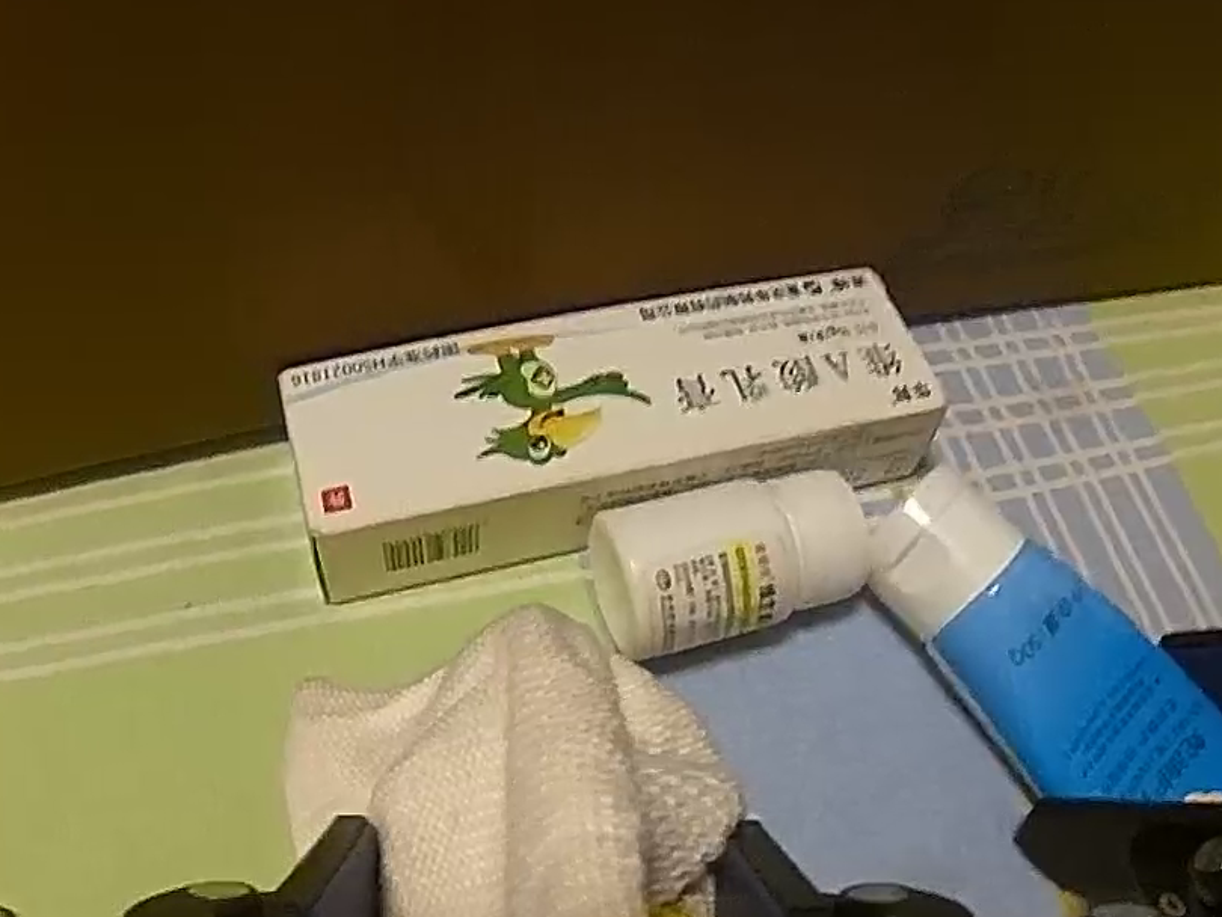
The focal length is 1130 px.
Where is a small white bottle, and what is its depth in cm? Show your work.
Position in the image: (720, 561)
Endpoints: (595, 592), (865, 525)
Size in the image = √((865 − 595)² + (592 − 525)²) = 278 px
Real size ≈ 5.0 cm
Depth = focal length × real size ÷ size in the image = 1130 × 5.0 ÷ 278 = 20.3 cm
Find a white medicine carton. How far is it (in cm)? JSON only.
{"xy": [460, 453], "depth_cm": 20.0}
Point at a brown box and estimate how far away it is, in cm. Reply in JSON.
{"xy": [451, 71], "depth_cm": 15.8}
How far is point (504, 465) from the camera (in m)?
0.200
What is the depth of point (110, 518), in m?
0.218
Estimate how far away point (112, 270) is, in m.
0.174
